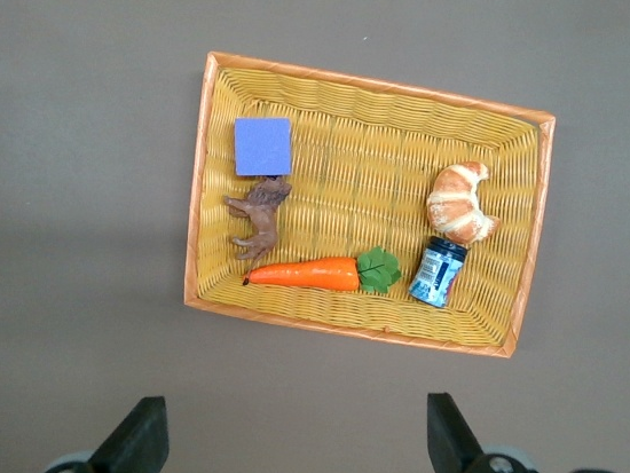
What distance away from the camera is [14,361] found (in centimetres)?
57.4

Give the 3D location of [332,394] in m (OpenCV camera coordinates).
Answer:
(0.024, 0.207, 0.578)

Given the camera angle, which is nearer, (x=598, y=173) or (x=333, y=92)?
(x=333, y=92)

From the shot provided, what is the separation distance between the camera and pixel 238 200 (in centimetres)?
52.7

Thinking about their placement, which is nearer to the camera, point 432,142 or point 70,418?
point 432,142

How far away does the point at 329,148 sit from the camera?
542mm

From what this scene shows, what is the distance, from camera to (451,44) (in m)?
0.536

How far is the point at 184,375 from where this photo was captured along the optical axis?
0.575 m

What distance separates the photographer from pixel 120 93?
1.781 ft

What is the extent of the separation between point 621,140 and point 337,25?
38.5cm

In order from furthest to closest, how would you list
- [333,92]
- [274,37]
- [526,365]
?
[526,365] → [274,37] → [333,92]

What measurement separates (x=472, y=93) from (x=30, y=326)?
2.067 ft

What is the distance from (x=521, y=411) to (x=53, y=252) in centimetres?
64.2

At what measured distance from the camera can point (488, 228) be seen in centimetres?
52.2

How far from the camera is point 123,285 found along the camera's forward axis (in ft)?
1.854

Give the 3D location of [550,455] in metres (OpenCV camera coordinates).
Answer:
(0.320, 0.298, 0.586)

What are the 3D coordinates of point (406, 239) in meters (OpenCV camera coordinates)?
(0.115, 0.004, 0.555)

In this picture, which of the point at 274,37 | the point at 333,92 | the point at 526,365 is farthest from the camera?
the point at 526,365

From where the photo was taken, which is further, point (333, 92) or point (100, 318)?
point (100, 318)

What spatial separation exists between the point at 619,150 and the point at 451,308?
0.292 metres

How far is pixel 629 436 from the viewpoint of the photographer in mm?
583

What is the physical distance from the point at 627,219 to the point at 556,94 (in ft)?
0.611

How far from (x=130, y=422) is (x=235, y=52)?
0.495m
